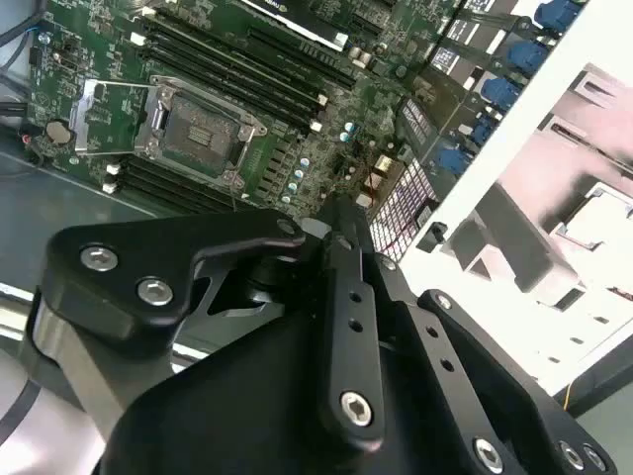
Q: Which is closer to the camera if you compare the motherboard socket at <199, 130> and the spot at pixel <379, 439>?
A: The spot at pixel <379, 439>
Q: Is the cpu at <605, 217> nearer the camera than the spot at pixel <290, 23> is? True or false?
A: False
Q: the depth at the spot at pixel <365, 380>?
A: 7.0 centimetres
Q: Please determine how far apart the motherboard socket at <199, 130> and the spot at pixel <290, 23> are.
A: 14.1 centimetres
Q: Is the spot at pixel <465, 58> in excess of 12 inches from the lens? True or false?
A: False
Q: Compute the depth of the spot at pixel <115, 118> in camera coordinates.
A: 33.7 centimetres
